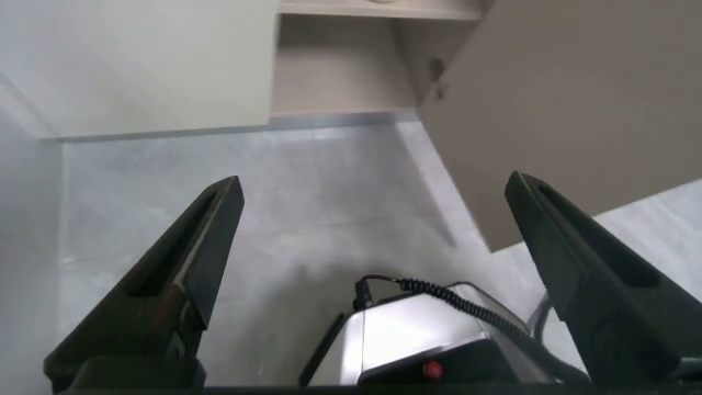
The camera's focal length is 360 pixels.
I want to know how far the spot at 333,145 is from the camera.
927 mm.
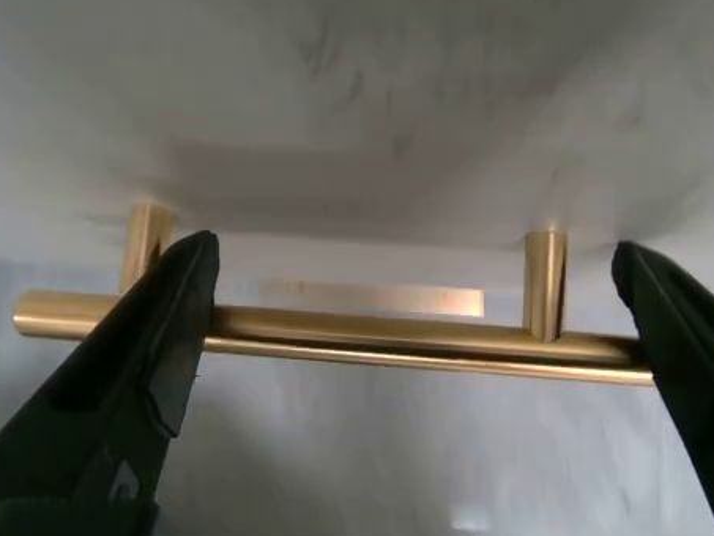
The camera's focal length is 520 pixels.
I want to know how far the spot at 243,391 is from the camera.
500 mm.
